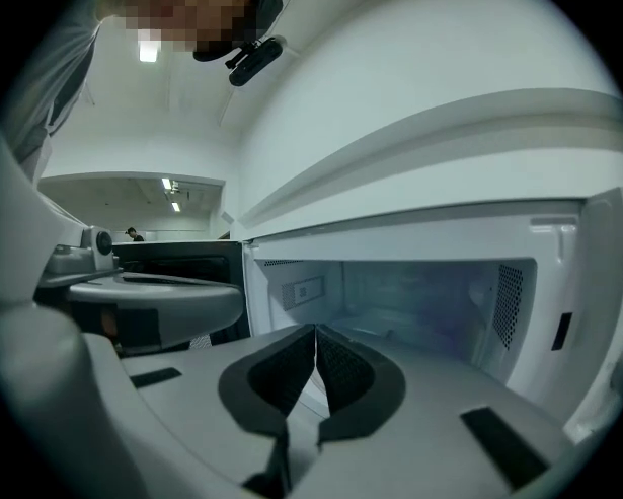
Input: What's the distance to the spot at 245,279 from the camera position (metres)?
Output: It's roughly 0.209 metres from the lens.
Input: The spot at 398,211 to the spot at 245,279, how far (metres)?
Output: They're about 0.205 metres apart.
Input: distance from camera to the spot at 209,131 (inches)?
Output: Somewhere near 69.8 inches.
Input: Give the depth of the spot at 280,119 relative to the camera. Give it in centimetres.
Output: Somewhere near 108.7 centimetres.
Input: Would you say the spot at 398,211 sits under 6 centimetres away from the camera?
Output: no
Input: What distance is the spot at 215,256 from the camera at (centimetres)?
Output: Depth: 18.4 centimetres.
